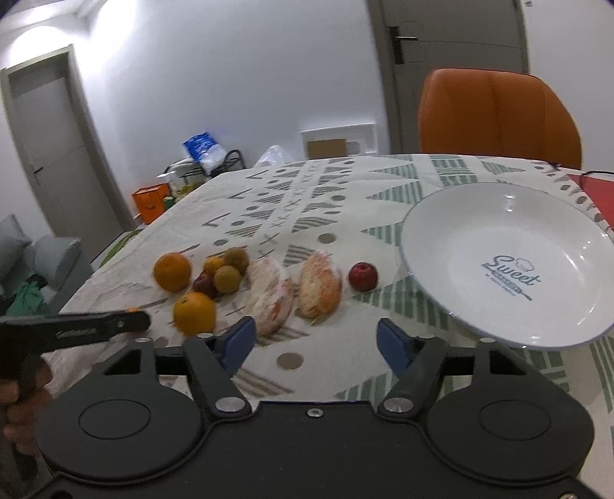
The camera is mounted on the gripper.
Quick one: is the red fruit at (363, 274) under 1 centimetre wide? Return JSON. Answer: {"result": false}
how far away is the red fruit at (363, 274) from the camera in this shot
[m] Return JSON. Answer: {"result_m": 0.225}
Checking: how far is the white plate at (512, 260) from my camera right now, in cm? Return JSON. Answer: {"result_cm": 21.2}
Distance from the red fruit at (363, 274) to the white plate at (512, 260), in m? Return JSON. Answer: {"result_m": 0.139}
